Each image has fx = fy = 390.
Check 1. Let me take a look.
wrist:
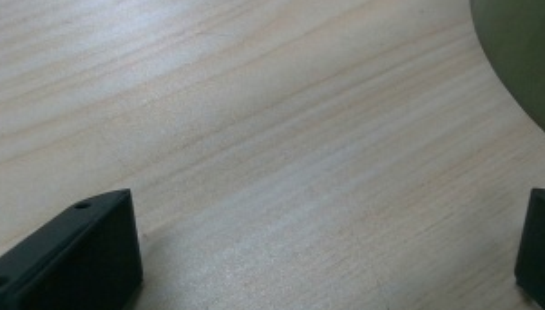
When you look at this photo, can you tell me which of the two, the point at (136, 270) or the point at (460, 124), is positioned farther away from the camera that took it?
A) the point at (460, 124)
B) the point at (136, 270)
A
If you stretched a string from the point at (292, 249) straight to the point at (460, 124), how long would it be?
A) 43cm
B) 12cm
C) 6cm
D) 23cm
C
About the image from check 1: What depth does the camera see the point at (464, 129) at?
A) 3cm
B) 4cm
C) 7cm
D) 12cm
D
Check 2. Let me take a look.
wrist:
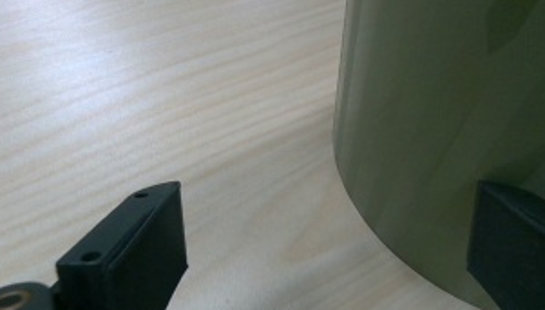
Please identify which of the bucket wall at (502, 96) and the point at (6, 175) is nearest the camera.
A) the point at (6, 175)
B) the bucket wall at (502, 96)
B
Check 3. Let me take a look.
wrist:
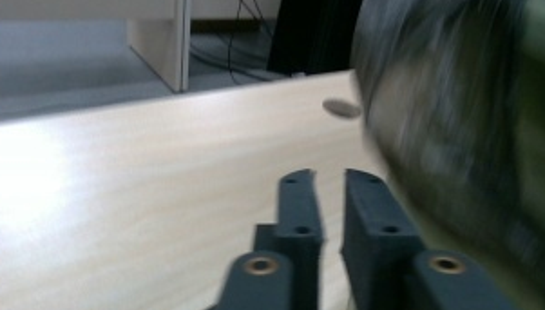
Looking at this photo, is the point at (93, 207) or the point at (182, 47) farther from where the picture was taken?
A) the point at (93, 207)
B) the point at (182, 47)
B
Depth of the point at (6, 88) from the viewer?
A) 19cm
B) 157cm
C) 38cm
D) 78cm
B
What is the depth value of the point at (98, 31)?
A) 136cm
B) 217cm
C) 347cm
B
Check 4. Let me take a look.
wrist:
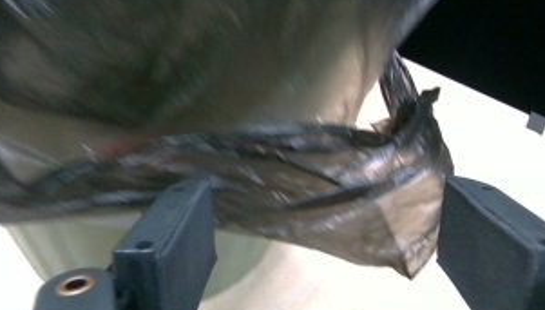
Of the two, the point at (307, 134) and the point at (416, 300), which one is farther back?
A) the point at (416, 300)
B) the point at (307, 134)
A
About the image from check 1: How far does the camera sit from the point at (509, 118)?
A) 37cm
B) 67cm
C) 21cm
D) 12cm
D
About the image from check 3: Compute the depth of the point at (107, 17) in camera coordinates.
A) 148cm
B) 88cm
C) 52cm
A
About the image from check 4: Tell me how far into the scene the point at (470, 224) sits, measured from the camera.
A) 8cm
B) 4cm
A
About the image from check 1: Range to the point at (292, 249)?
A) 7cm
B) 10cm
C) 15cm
B
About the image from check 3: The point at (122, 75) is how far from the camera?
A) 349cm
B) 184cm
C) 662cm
B
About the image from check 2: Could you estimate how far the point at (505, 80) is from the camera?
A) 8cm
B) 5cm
A
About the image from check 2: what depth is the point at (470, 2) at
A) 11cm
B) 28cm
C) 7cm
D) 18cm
C
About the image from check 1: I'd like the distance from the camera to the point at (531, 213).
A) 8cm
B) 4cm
A
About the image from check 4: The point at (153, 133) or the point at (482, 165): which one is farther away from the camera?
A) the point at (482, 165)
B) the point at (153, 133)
A
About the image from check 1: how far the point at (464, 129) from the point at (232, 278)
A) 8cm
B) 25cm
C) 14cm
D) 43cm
A
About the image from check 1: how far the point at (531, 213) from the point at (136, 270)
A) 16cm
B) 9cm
B
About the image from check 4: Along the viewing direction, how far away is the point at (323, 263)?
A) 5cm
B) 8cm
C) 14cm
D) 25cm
D
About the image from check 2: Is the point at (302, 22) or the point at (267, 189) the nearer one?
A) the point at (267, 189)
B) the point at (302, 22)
A
